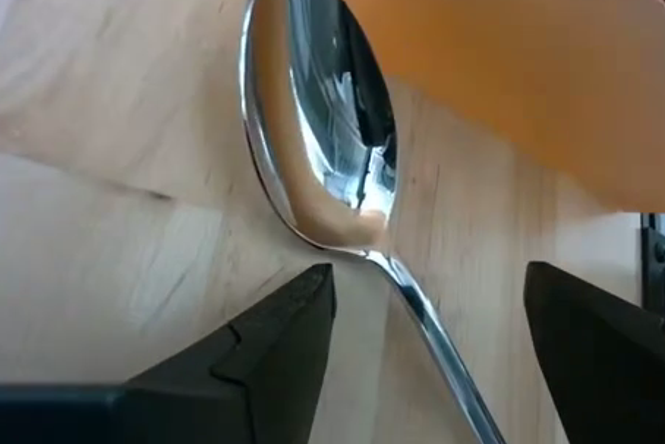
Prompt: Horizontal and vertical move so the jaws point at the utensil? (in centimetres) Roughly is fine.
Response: Left: 2 centimeters, up: 4 centimeters.

